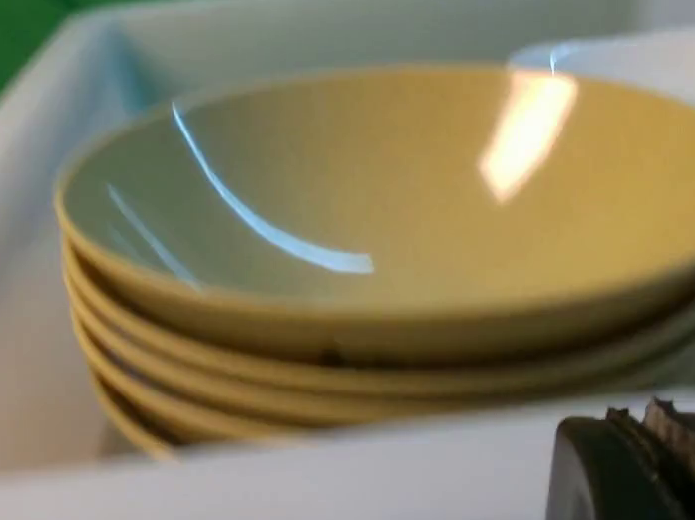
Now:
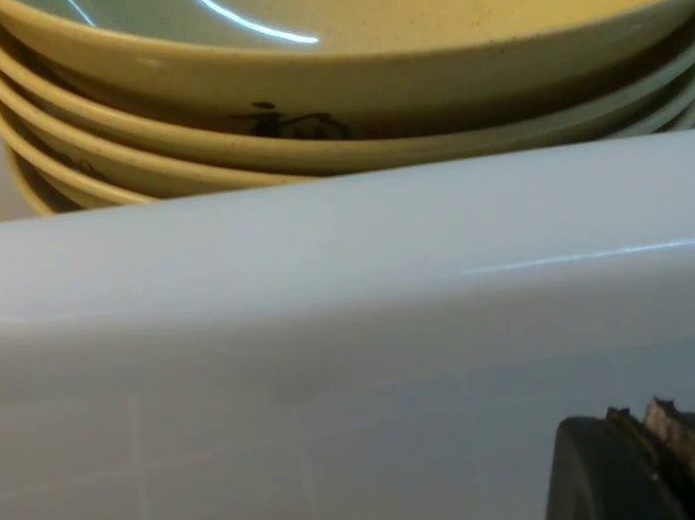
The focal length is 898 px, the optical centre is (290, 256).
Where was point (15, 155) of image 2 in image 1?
[100, 377]
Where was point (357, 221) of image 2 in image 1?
[418, 469]
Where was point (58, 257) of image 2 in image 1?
[156, 499]
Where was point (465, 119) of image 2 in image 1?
[510, 356]
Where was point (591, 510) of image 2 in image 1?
on the gripper
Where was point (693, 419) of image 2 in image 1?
on the gripper
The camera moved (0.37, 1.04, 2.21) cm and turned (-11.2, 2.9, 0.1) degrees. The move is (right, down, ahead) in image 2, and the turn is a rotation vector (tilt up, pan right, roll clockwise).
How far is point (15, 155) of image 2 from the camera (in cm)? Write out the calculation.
In image 1: (100, 377)
Lens distortion: small
Without the rotation = (100, 377) rotated by (11.2, -2.9, -0.1) degrees = (53, 201)
Parallax in y = 201 - 155 = 46 px
Pixels from centre = 201 - 256 = -55 px
Depth = (focal length * move down - pixels from centre * move ahead) / parallax = (898 * 1.04 - (-55) * 2.21) / 46 = (933.92 - (-121.55)) / 46 = 1055.47 / 46 = 22.9 cm
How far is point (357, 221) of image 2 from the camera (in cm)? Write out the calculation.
In image 1: (418, 469)
Lens distortion: small
Without the rotation = (418, 469) rotated by (11.2, -2.9, -0.1) degrees = (369, 289)
Parallax in y = 289 - 221 = 68 px
Pixels from centre = 289 - 256 = 33 px
Depth = (focal length * move down - pixels from centre * move ahead) / parallax = (898 * 1.04 - 33 * 2.21) / 68 = (933.92 - 72.93) / 68 = 860.99 / 68 = 12.7 cm
